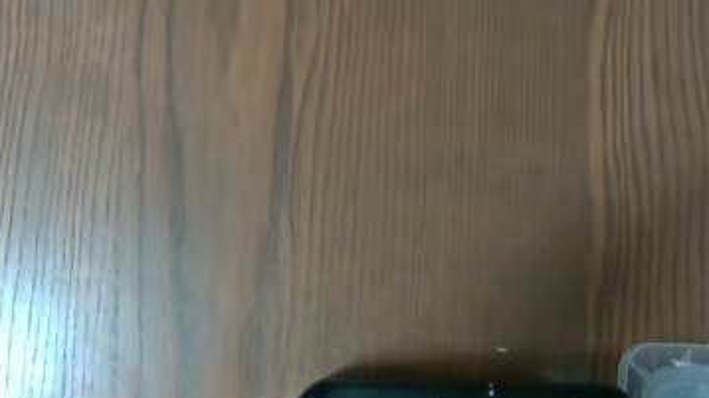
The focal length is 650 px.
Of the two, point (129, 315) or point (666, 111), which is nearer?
point (129, 315)

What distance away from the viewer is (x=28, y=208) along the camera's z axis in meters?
0.341

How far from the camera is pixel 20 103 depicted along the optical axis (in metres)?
0.350

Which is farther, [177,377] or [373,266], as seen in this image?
[373,266]

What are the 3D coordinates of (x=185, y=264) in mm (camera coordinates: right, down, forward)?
(-95, 37, 352)

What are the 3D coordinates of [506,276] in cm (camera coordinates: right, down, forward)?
(8.9, 4.6, 38.9)

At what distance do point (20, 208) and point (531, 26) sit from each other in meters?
0.324

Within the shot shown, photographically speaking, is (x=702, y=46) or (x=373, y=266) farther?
(x=702, y=46)

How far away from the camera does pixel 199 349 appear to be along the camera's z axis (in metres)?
0.346

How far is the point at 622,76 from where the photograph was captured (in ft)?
1.400

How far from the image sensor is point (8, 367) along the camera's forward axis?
325mm

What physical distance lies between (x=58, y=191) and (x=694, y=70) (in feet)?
1.314

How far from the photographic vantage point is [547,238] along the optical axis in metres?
0.398

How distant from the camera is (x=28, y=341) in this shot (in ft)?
1.079

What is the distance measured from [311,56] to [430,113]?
0.079 meters

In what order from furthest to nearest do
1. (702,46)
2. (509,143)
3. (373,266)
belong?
(702,46)
(509,143)
(373,266)

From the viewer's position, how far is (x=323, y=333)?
361 mm

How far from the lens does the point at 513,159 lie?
1.320ft

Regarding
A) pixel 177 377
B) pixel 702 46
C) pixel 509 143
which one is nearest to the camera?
pixel 177 377

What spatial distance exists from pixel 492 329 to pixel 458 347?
23 mm

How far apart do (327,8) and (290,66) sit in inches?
1.71

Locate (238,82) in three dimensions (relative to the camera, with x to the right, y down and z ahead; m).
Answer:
(-0.068, -0.068, 0.377)

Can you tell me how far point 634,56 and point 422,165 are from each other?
0.160 metres
